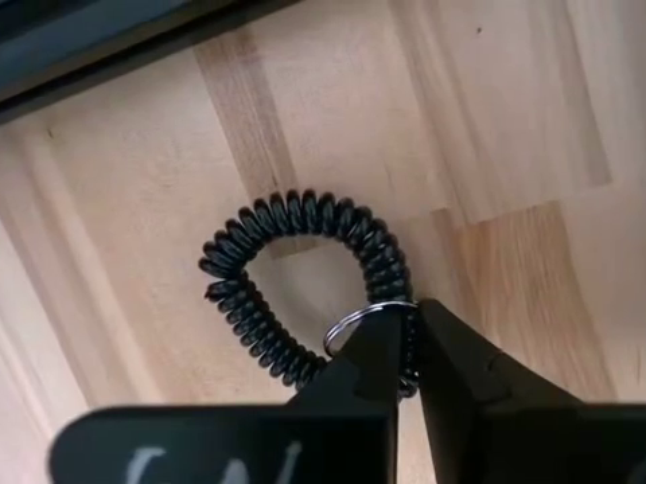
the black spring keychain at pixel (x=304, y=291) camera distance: 11.1 cm
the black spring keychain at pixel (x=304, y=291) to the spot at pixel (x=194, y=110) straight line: 5.1 cm
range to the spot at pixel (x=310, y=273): 11.0 cm
